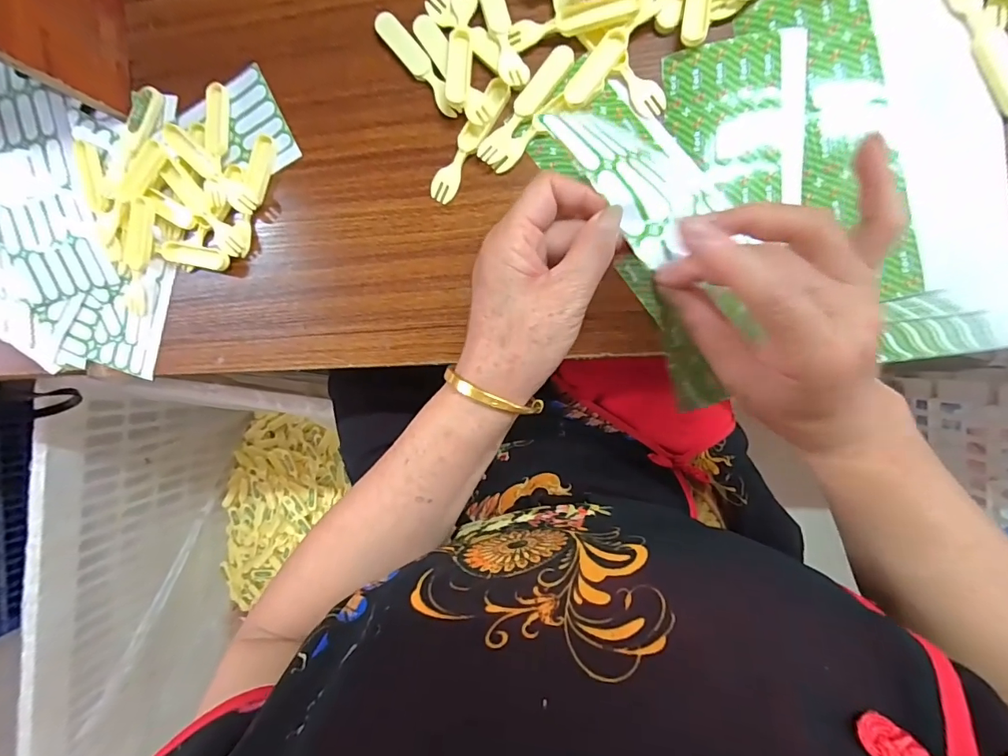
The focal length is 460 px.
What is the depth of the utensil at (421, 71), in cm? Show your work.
Edges: (377, 15), (457, 114)
True span ≈ 10.4 cm
Span in the image = √((457 − 377)² + (114 − 15)²) = 127 px
Depth = focal length × true span / span in the image = 460 × 10.4 / 127 = 37.7 cm
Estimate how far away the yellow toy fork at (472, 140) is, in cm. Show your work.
Edges: (499, 78), (432, 197)
True span ≈ 11.2 cm
Span in the image = √((499 − 432)² + (197 − 78)²) = 137 px
Depth = focal length × true span / span in the image = 460 × 11.2 / 137 = 37.6 cm
